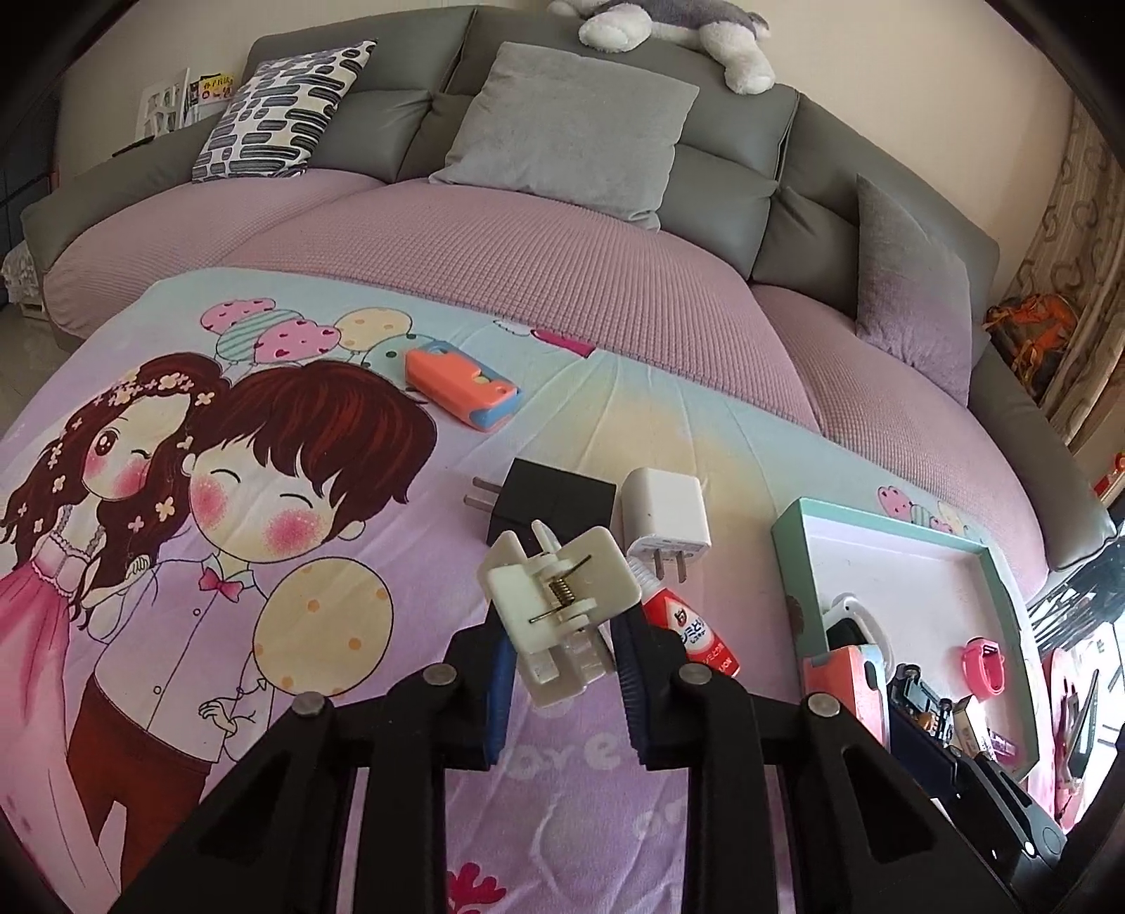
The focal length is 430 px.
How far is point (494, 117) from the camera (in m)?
0.539
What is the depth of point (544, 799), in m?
0.133
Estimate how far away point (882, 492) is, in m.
0.315
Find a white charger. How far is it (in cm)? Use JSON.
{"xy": [661, 505], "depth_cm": 21.1}
